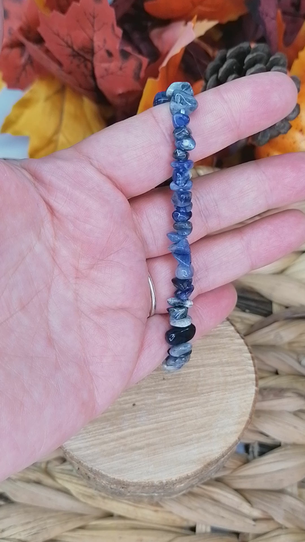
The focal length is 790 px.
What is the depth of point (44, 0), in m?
0.306
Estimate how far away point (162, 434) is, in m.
0.309
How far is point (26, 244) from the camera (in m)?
0.280
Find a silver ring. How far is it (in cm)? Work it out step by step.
Position in the image: (152, 296)
Endpoints: (148, 273), (153, 315)
Apparent span = sqrt((153 - 148)^2 + (315 - 273)^2) = 42 px
Real span: about 1.7 cm
Depth = focal length * real span / apparent span = 790 * 1.7 / 42 = 32.0 cm
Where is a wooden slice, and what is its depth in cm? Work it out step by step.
Position in the image: (171, 423)
Endpoints: (91, 483), (250, 361)
Apparent span = sqrt((250 - 91)^2 + (483 - 361)^2) = 200 px
Real span: about 7.9 cm
Depth = focal length * real span / apparent span = 790 * 7.9 / 200 = 31.2 cm
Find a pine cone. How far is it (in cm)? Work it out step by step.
Position in the image: (249, 67)
Endpoints: (229, 49), (289, 128)
Apparent span = sqrt((289 - 229)^2 + (128 - 49)^2) = 99 px
Real span: about 3.9 cm
Depth = focal length * real span / apparent span = 790 * 3.9 / 99 = 31.1 cm
